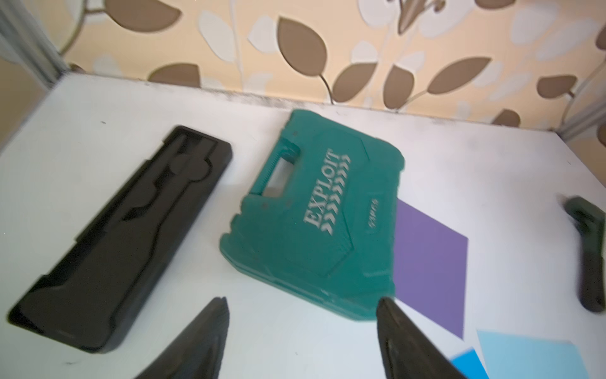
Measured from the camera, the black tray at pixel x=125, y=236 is 221 mm away.
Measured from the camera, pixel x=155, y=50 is 339 mm away.
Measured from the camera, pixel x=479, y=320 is 277 mm away.
